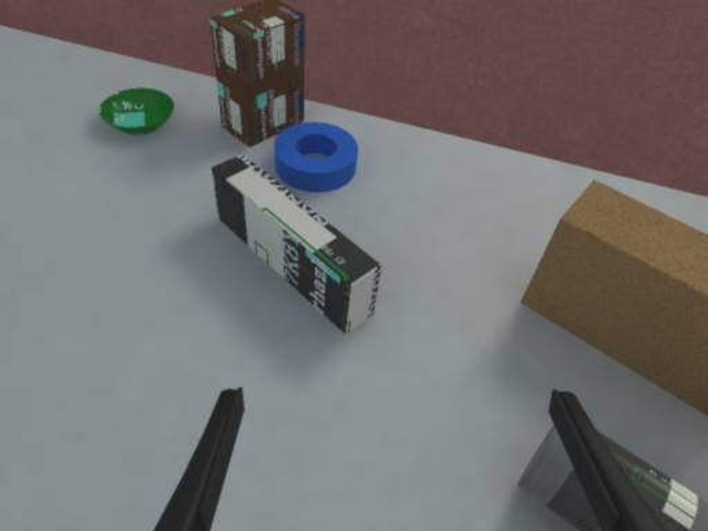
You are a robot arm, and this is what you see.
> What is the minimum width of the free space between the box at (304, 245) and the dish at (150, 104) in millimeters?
109
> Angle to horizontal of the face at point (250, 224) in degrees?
90
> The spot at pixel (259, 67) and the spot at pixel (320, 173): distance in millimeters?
91
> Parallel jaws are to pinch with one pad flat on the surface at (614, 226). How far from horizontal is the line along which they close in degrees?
90
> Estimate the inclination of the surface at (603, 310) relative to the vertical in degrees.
0
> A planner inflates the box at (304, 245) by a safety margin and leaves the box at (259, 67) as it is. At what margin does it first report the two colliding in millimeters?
68
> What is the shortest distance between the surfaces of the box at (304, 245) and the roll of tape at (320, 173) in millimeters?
38
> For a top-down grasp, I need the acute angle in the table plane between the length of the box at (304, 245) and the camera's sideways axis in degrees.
46
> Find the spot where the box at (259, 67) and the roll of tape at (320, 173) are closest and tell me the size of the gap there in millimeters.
18
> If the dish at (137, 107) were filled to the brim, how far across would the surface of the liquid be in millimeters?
56
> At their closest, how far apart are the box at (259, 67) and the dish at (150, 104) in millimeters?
38
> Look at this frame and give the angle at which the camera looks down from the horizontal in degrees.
48
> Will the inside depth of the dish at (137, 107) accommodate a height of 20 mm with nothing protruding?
No
